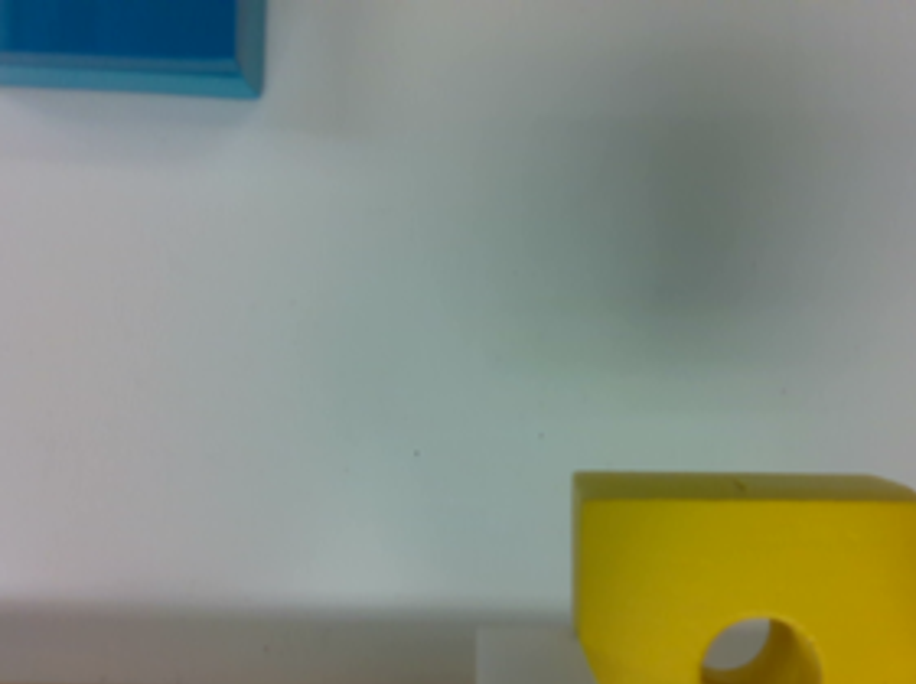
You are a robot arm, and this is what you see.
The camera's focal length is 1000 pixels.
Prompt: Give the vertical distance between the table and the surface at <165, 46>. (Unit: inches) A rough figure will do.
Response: 1 inch

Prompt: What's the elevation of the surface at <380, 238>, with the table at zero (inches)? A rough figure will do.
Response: 0 inches

